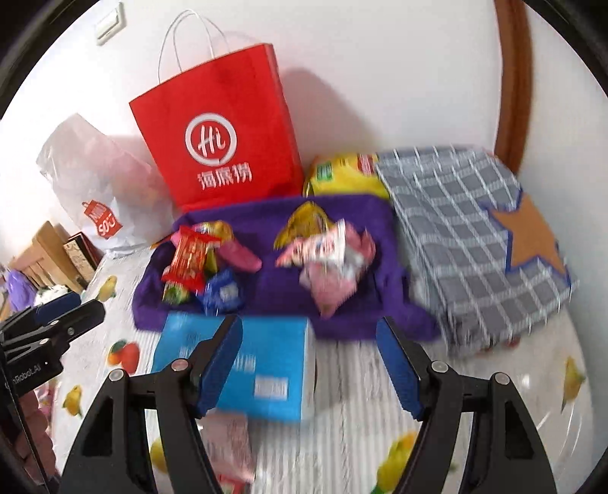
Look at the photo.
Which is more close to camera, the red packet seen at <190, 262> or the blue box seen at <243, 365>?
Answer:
The blue box is nearer the lens.
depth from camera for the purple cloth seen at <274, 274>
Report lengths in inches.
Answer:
About 11.8 in.
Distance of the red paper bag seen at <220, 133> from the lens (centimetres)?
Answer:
I'd say 27.7 cm.
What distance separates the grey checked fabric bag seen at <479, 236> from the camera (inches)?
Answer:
Its depth is about 10.1 in.
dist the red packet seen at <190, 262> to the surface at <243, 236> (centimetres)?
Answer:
Somewhere around 12.5 cm.
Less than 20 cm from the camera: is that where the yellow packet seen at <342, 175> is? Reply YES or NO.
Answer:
NO
